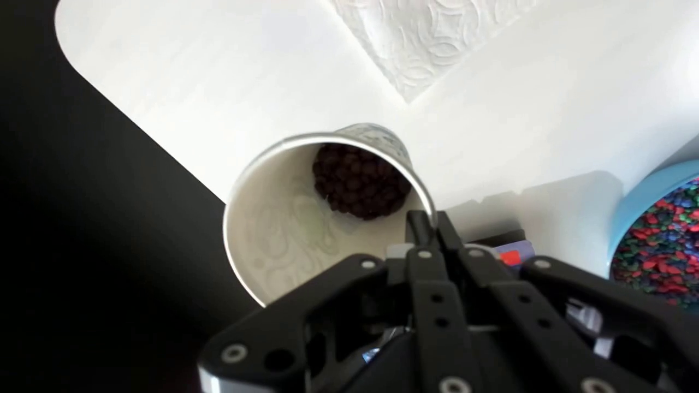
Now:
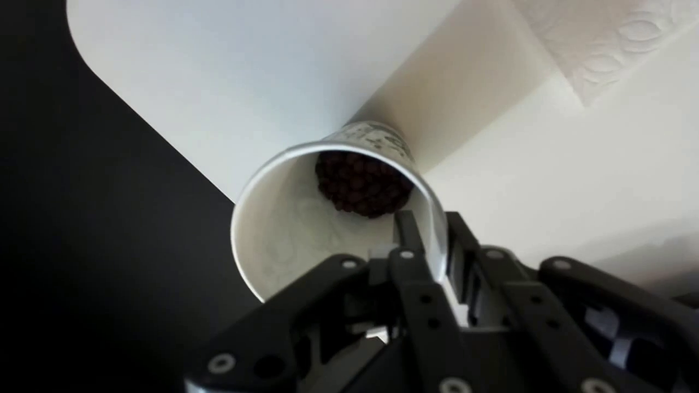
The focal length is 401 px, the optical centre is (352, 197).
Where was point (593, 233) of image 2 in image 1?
[432, 192]
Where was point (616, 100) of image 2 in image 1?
[432, 98]
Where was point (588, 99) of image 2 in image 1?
[413, 97]
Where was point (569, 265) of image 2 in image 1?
on the gripper
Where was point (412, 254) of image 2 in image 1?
on the gripper
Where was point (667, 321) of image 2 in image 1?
on the gripper
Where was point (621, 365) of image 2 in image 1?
on the gripper
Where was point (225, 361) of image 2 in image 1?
on the gripper
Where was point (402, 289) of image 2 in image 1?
on the gripper
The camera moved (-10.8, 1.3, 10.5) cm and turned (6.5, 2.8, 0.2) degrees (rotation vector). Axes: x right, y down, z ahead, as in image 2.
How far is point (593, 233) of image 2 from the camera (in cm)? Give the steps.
Match in image 1: (432, 192)
Lens distortion: small
With the camera's turn undone = (432, 192) rotated by (-6.5, -2.8, -0.2) degrees = (412, 237)
Parallax in x = 412 - 593 = -181 px
Pixels from centre = 412 - 352 = 60 px
Depth = (focal length * move right - pixels from centre * move ahead) / parallax = (401 * (-10.8) - 60 * 10.5) / (-181) = (-4330.8 - 630) / (-181) = -4960.8 / (-181) = 27.4 cm
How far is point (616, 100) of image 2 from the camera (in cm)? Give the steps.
Match in image 1: (432, 98)
Lens distortion: small
With the camera's turn undone = (432, 98) rotated by (-6.5, -2.8, -0.2) degrees = (410, 146)
Parallax in x = 410 - 616 = -206 px
Pixels from centre = 410 - 352 = 58 px
Depth = (focal length * move right - pixels from centre * move ahead) / parallax = (401 * (-10.8) - 58 * 10.5) / (-206) = (-4330.8 - 609) / (-206) = -4939.8 / (-206) = 24.0 cm
